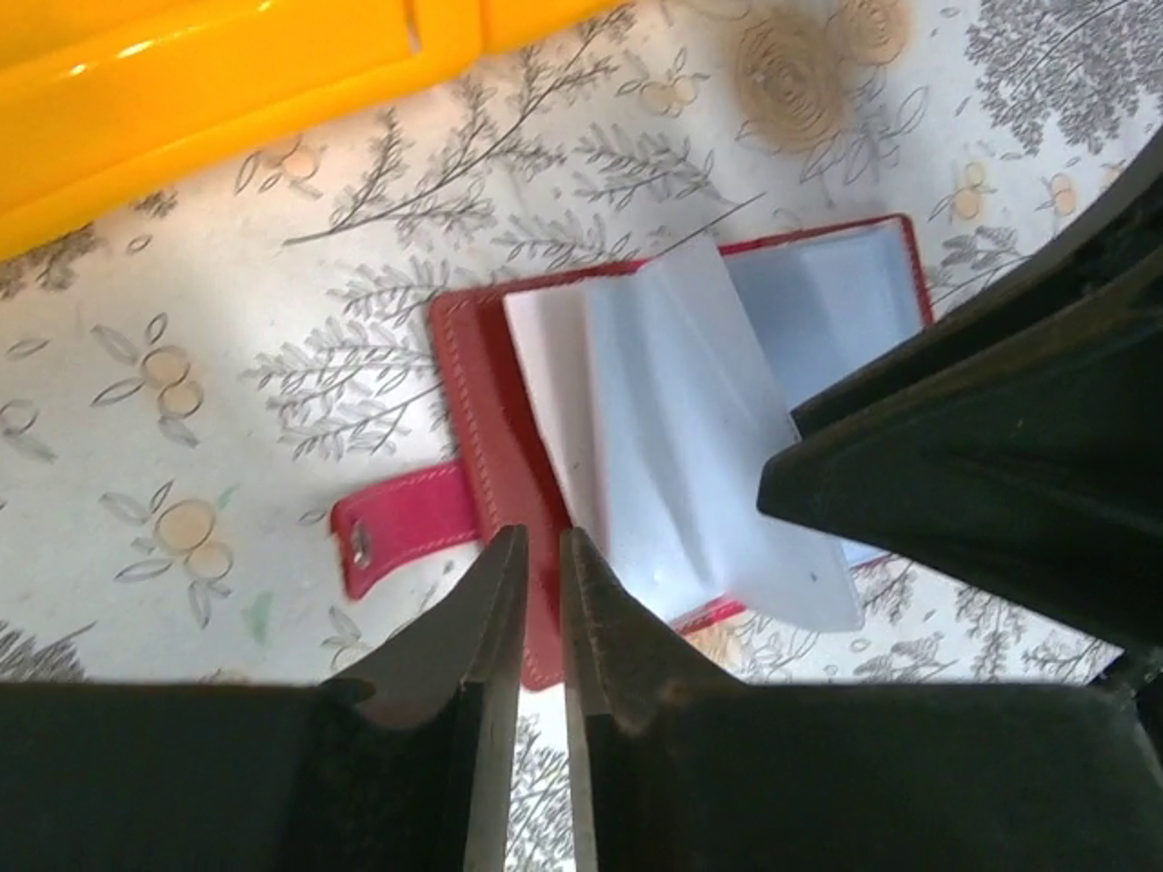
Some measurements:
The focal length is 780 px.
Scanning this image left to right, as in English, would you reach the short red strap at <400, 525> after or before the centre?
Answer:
Before.
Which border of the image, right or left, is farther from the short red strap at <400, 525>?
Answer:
Right.
